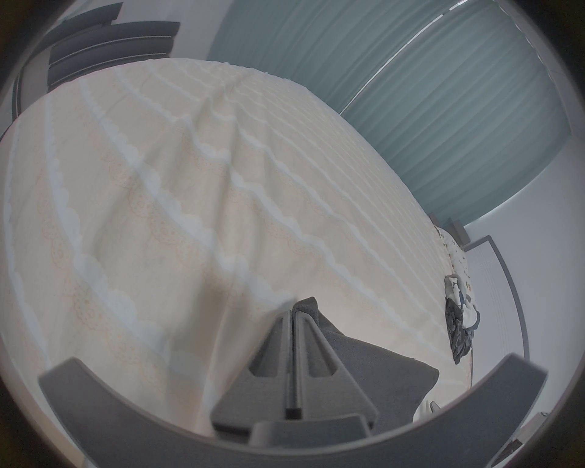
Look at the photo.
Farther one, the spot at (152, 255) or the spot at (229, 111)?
The spot at (229, 111).
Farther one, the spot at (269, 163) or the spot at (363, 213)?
The spot at (363, 213).
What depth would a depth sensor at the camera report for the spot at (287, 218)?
16.7 centimetres.
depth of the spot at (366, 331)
15.6 centimetres.
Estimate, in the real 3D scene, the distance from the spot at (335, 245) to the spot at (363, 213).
13.6 centimetres.
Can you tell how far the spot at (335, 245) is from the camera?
19.1 centimetres.
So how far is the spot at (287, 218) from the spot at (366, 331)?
15.9 centimetres.
